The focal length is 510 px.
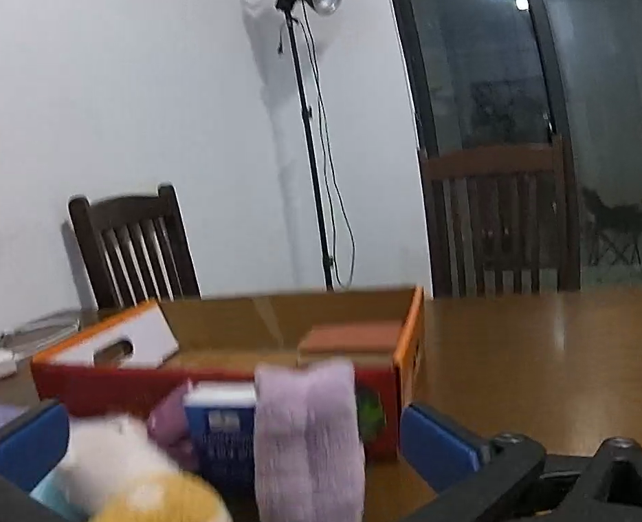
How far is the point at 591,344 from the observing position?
47.1cm

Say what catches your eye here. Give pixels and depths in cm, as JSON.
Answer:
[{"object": "blue book", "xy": [222, 436], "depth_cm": 29.2}, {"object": "box", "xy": [98, 388], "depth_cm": 37.7}, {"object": "light stand", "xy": [308, 133], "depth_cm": 189.2}, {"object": "upright lilac cloth", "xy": [308, 450], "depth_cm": 24.1}]

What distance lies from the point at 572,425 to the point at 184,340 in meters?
0.457

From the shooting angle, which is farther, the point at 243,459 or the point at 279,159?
the point at 279,159

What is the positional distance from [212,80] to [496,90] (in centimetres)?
113.1

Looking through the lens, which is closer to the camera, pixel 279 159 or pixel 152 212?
pixel 152 212

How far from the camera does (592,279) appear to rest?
1.981 meters

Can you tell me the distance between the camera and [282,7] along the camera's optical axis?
1.764 meters

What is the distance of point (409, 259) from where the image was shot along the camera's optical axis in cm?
206.4

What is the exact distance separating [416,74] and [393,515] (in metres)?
1.972

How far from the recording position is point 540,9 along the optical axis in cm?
176.3

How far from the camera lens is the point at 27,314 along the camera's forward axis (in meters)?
0.904

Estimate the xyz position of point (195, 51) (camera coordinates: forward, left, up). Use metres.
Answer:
(1.584, 0.400, 0.710)

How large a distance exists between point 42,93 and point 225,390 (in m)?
0.967

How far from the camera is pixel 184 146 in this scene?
1497 millimetres

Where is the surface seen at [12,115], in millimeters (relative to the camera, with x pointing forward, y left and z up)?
(879, 620, 312)

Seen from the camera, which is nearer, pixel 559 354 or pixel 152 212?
pixel 559 354

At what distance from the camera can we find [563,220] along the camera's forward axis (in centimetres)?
117.7
